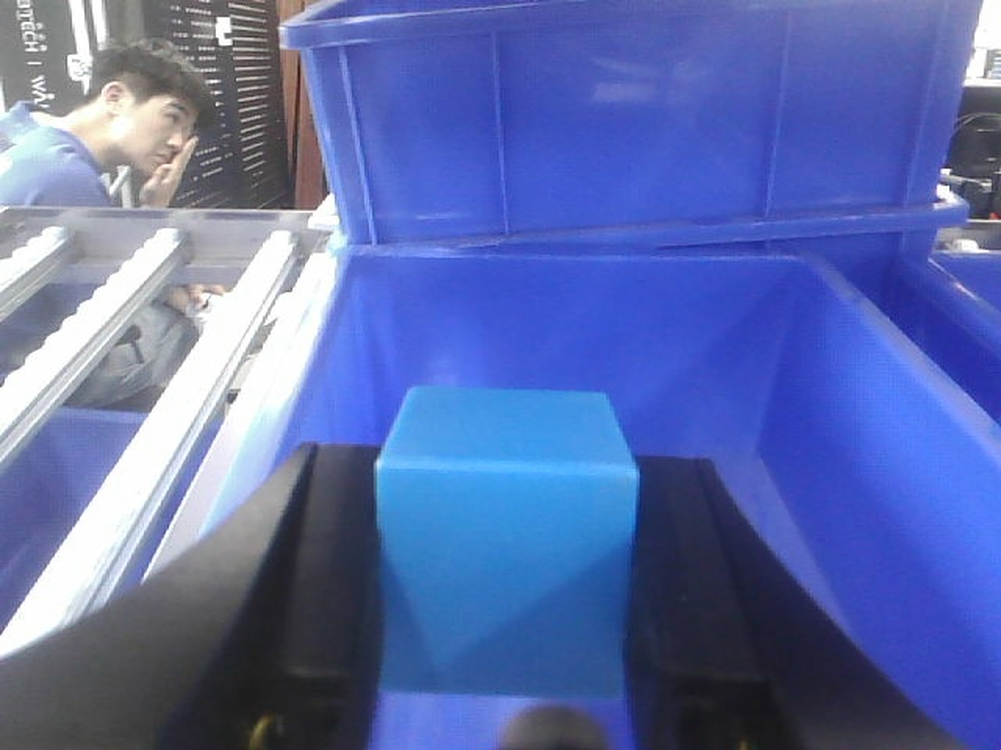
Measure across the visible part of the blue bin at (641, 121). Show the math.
Actual size: about 44.5 cm
Endpoints: (316, 121), (951, 121)
Size in the image = 951 - 316 = 635 px
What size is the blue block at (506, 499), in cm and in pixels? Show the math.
Actual size: about 4.6 cm
Endpoints: (499, 692), (510, 391)
Size in the image = sqrt((510 - 499)^2 + (692 - 391)^2) = 301 px
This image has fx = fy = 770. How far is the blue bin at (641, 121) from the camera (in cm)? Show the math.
Distance from the camera = focal length * actual size / size in the image = 770 * 44.5 / 635 = 54.0 cm
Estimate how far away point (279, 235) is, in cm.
103.5
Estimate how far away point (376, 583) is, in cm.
10.0
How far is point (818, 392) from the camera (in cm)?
52.9
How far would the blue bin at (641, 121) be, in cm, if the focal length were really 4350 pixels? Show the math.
Distance from the camera = focal length * actual size / size in the image = 4350 * 44.5 / 635 = 304.8 cm
